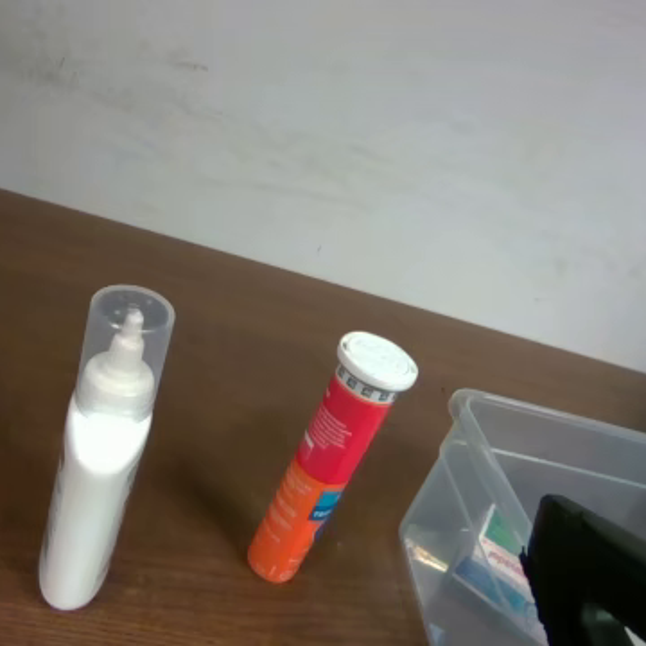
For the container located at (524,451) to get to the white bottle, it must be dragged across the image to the left.
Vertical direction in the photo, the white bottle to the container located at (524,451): down.
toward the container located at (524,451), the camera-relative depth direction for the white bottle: farther
